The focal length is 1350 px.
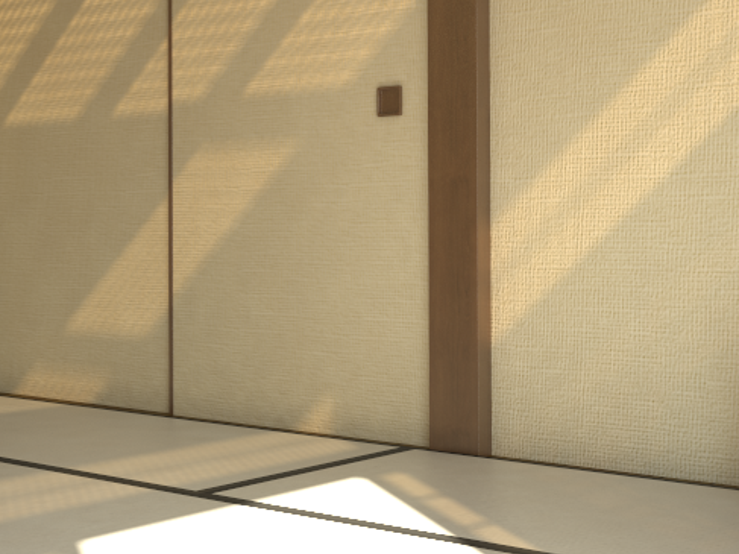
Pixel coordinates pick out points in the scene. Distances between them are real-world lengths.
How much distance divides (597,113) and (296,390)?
59.8 inches

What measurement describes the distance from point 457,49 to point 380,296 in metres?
0.89

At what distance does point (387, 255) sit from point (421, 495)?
3.75ft

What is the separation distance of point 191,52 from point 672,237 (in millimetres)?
2094

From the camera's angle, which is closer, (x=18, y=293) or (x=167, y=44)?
(x=167, y=44)

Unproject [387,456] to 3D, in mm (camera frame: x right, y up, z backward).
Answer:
(55, -558, -4240)

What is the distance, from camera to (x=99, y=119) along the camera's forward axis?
18.0 feet

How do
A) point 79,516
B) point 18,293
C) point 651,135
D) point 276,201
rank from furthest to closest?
point 18,293
point 276,201
point 651,135
point 79,516

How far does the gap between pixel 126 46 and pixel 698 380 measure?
8.91 feet

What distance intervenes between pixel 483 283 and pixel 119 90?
1944 millimetres

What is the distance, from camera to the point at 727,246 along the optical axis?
382 centimetres

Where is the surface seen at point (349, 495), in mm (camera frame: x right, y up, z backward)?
(-54, -582, -3621)

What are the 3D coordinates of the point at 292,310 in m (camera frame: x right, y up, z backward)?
(-0.28, -0.12, -4.83)

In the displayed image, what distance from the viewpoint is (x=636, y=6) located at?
3958 mm

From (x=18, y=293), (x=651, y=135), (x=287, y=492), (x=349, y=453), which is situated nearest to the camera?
(x=287, y=492)

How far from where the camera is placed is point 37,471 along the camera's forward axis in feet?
13.0

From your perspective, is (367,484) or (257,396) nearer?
(367,484)

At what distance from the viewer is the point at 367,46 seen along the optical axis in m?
4.58

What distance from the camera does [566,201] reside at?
13.5 feet

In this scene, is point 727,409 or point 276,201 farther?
point 276,201

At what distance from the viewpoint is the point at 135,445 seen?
4435mm

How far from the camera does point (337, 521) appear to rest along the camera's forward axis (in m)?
3.31

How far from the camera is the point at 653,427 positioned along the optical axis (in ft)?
13.1
